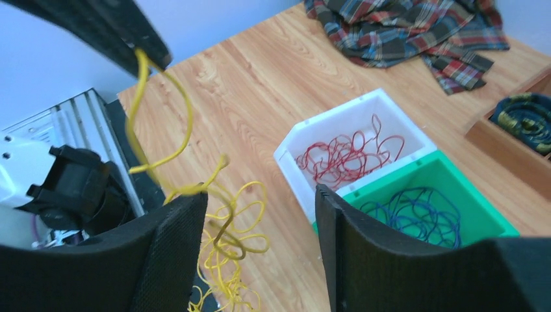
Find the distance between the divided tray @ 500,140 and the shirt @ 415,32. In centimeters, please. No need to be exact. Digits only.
27
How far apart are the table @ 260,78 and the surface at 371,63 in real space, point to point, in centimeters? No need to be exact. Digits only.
22
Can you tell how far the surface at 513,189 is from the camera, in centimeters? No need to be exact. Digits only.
39
